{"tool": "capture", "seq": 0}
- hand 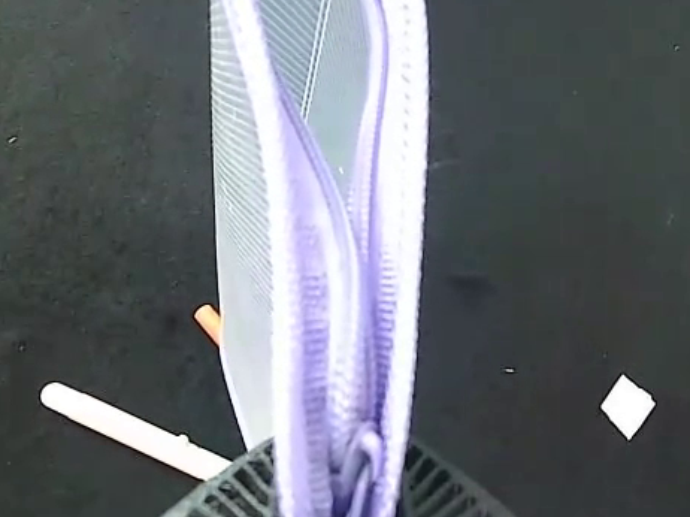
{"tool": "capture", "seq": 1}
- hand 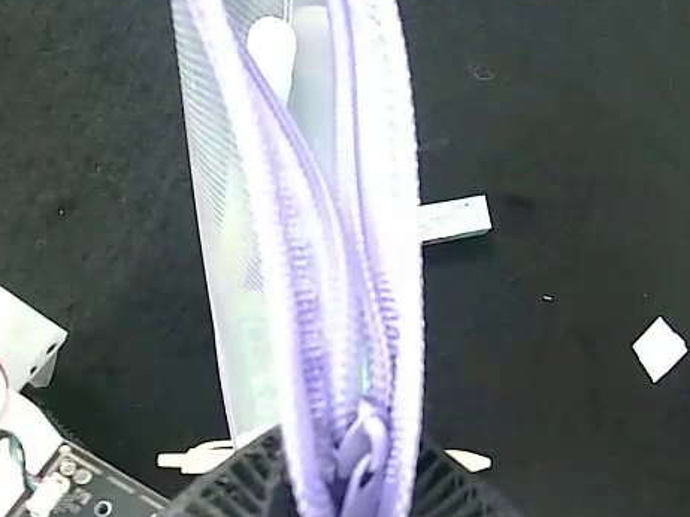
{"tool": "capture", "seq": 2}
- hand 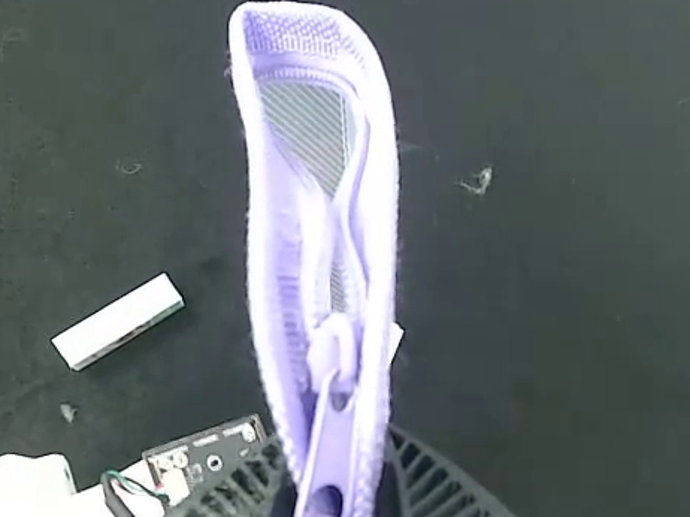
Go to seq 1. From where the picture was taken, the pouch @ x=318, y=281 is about 4 in away.
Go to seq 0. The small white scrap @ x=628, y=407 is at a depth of 13 in.
